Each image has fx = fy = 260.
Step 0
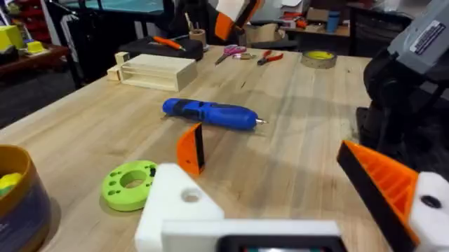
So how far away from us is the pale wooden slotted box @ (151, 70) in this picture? ~683 mm
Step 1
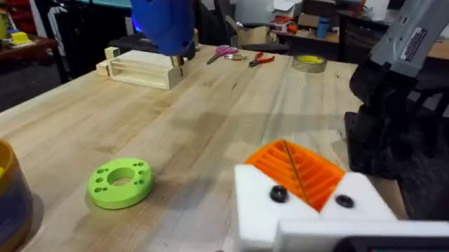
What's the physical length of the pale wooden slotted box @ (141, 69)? ~199 mm
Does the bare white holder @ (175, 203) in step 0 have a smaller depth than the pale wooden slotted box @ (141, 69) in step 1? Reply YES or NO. YES
